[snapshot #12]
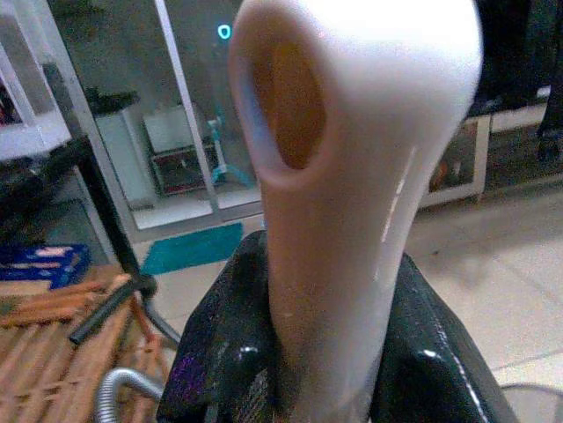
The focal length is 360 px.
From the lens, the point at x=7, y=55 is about 97cm away.
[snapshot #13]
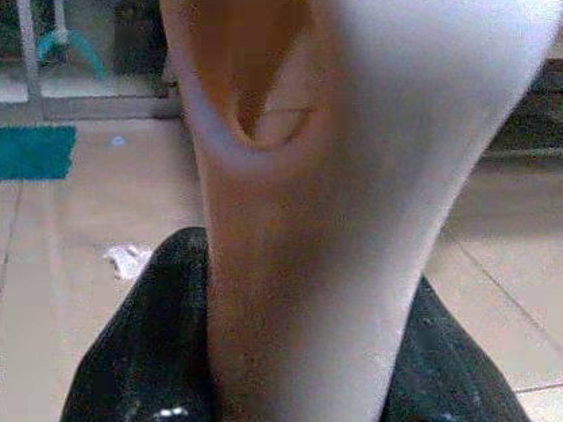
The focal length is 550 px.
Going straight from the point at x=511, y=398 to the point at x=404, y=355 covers 1cm.
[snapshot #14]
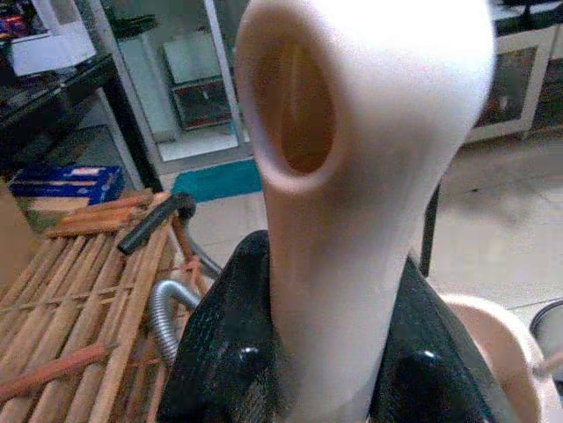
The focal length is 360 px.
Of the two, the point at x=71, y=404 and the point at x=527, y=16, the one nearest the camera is the point at x=71, y=404.
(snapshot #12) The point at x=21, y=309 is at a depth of 78cm.
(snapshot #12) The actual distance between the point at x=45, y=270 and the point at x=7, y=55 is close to 60cm.
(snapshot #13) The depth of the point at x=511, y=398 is 6cm.
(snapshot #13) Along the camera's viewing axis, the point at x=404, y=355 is 6cm out.
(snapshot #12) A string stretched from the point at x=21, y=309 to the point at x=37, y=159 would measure 51cm.
